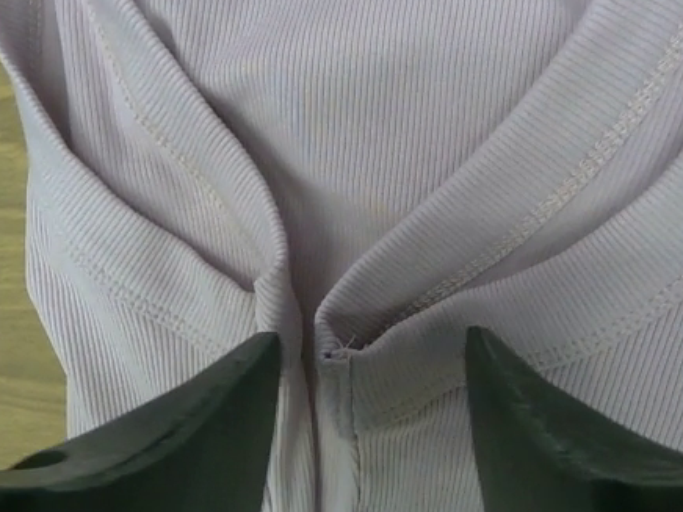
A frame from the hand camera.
Report the point-to-point distance between pixel (88, 96) and pixel (317, 329). I need it in meters.
0.094
Where along the depth axis is pixel (168, 234), counting from the camera? I need it in meters.
0.175
how far between pixel (168, 234) and pixel (213, 426)
I need it in meters.
0.091
Which is the more faraway one, pixel (317, 329) or pixel (213, 426)?
pixel (317, 329)
